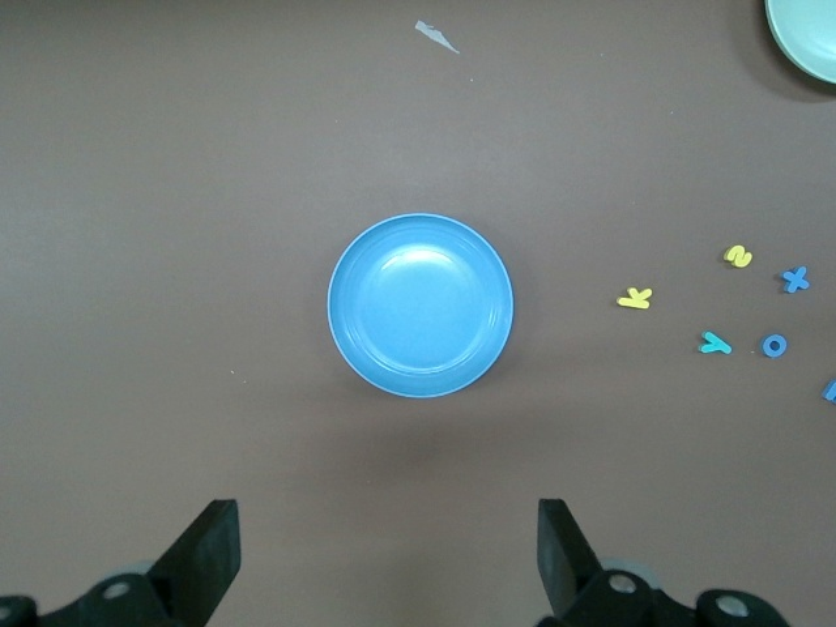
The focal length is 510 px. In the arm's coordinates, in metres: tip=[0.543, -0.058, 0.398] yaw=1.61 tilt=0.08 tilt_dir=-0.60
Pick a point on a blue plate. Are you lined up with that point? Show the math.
Blue plate: at (421, 305)
Going straight down, the gripper lands at: (430, 320)
Offset right in the image ~ -0.008 m
Offset up in the image ~ 0.017 m
Image right, in the arm's axes = (cos(yaw), sin(yaw)) = (cos(1.61), sin(1.61)) = (-0.039, 0.999)
Image up, in the arm's axes = (-sin(yaw), cos(yaw)) = (-0.999, -0.039)
Move = offset right * image right + offset up * image up = -0.008 * (-0.039, 0.999) + 0.017 * (-0.999, -0.039) = (-0.017, -0.009) m
Target = tip + move = (0.543, -0.058) + (-0.017, -0.009) = (0.526, -0.067) m
Length of the move = sqrt((-0.017)**2 + (-0.009)**2) = 0.019 m
Lined up (within 0.02 m)? 0.019 < 0.02, so yes
